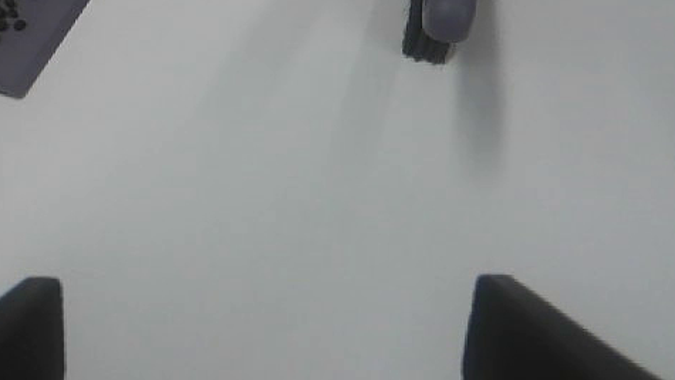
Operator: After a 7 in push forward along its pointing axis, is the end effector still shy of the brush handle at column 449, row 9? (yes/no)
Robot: yes
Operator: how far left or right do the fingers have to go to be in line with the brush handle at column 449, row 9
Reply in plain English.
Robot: Roughly 4.1 in to the right for the brush handle at column 449, row 9.
